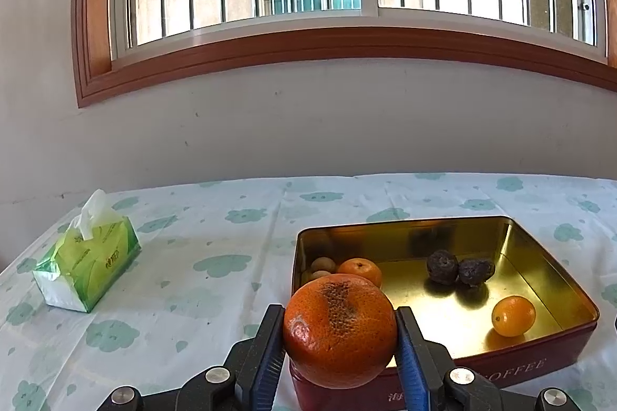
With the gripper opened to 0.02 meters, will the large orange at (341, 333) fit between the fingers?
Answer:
no
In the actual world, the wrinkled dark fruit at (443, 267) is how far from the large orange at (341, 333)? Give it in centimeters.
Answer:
They're about 23.5 centimeters apart.
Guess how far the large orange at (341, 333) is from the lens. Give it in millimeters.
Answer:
Approximately 99 millimeters.
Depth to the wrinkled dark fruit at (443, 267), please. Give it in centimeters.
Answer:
It's 31.1 centimeters away.
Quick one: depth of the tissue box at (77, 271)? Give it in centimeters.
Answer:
26.9 centimeters from the camera.
